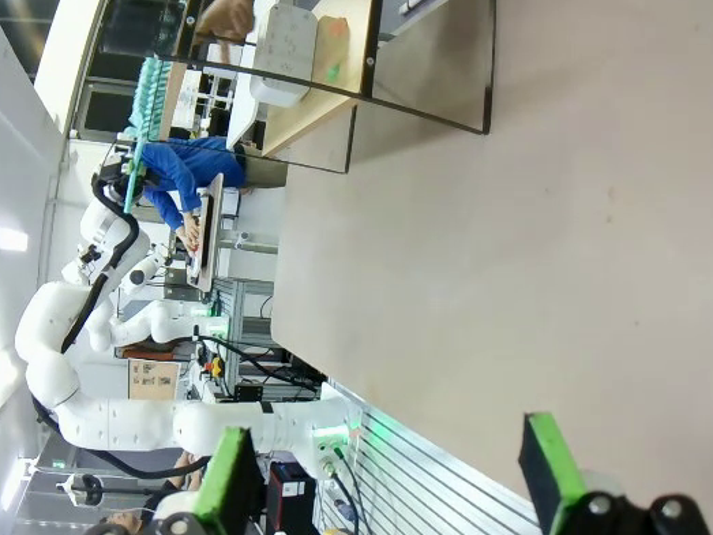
Q: Which of point 476,460 and point 635,235 is the camera farther from? Return JSON.
A: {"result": "point 476,460"}
Q: Compare the depth of point 296,487 and point 456,6. Which is farther? Return JSON.
A: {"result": "point 296,487"}
Q: Find the depth of point 192,324. Report lengths in cm. Return JSON.
A: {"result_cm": 238.3}
Q: How far into the scene is point 671,249, counting from the camera? Report lengths in cm. Return JSON.
A: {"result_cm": 31.1}
Q: How far is point 562,44 from where the picture was taken? Report lengths in cm. Return JSON.
A: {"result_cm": 42.6}
